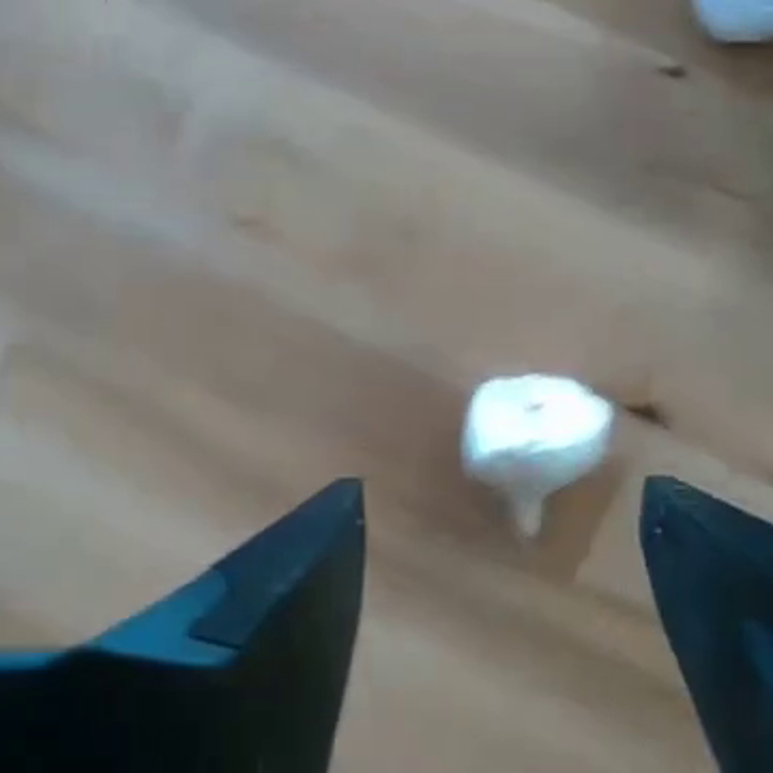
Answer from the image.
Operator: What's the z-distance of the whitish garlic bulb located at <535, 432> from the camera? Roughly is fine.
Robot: 16 centimeters
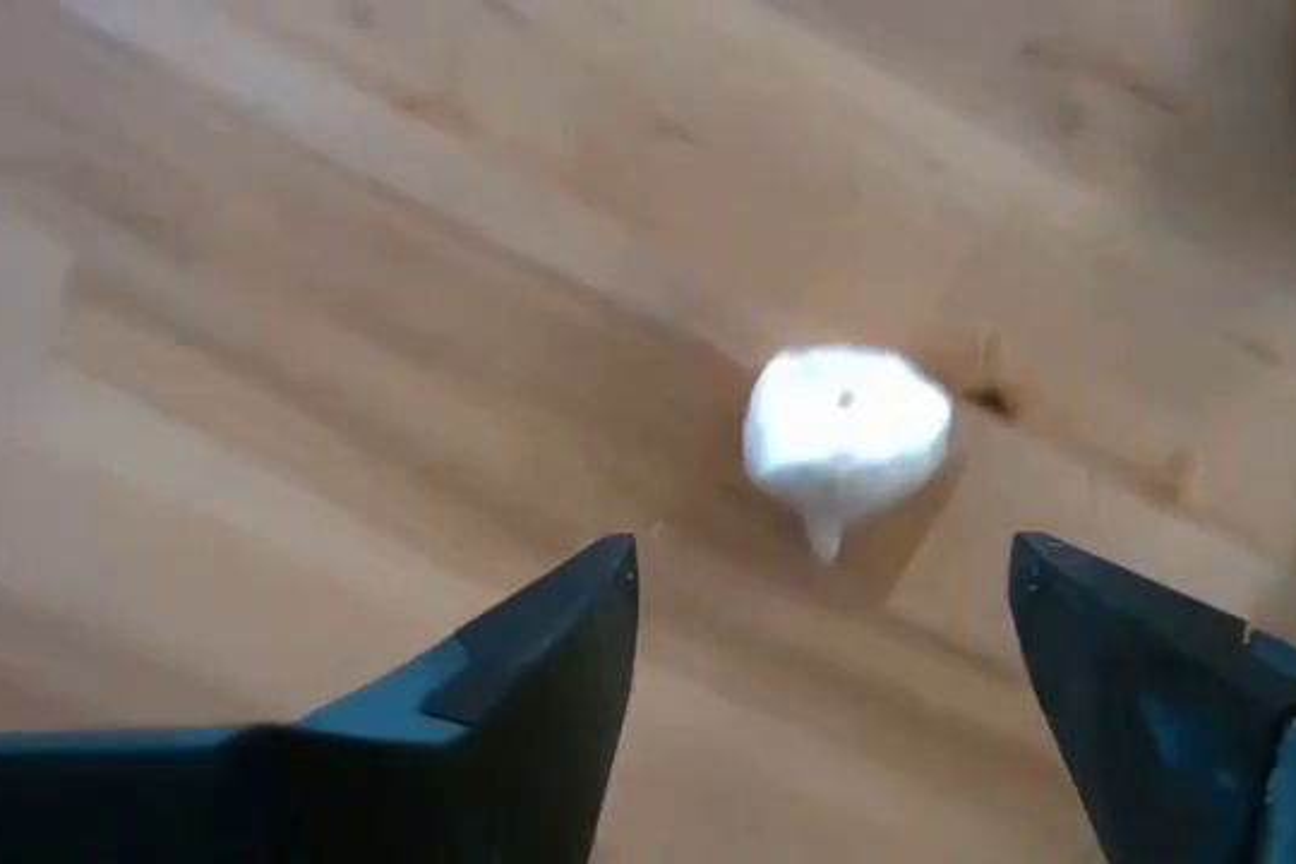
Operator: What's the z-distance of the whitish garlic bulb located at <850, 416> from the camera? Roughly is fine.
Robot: 13 centimeters
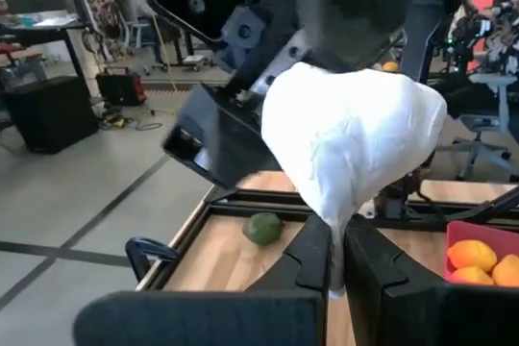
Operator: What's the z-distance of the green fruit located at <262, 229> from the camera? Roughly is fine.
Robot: 55 centimeters
